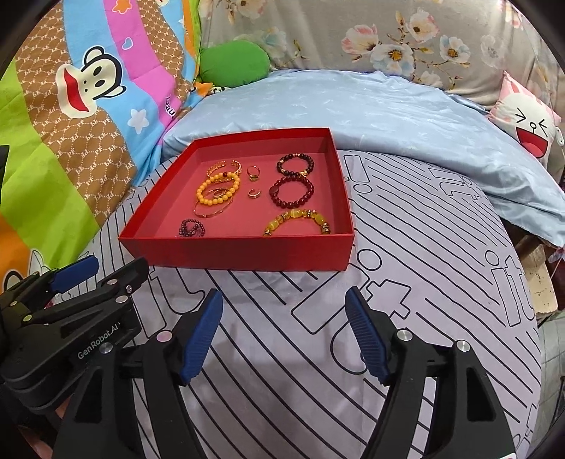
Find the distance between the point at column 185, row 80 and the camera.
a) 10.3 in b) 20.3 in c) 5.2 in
b)
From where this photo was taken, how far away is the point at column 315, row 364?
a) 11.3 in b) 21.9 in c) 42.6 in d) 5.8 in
d)
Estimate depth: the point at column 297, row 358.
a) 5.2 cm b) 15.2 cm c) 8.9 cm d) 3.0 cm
b)
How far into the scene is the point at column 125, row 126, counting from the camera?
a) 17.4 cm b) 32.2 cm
b)
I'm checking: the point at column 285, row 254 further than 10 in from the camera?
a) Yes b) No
b)
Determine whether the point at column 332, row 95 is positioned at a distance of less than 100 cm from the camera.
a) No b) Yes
b)
